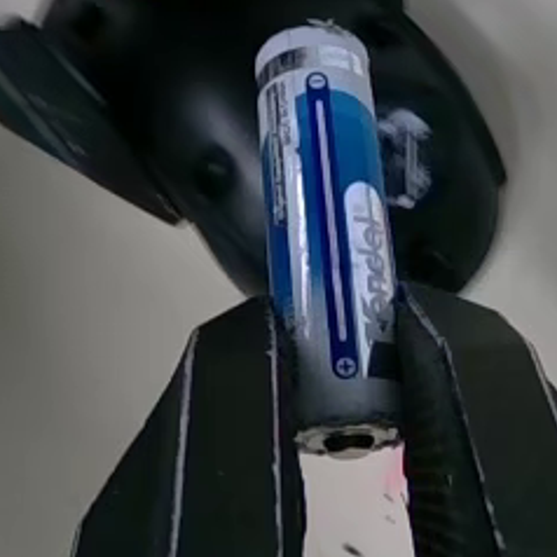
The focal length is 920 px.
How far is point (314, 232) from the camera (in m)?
0.100
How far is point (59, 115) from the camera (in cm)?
16.7
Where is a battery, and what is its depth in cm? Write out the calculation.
Position in the image: (326, 211)
Endpoints: (268, 239), (389, 230)
Apparent span = √((389 - 268)² + (239 - 230)²) = 121 px
Real span ≈ 1.4 cm
Distance from the camera = focal length × real span / apparent span = 920 × 1.4 / 121 = 10.6 cm
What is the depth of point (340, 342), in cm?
9.1
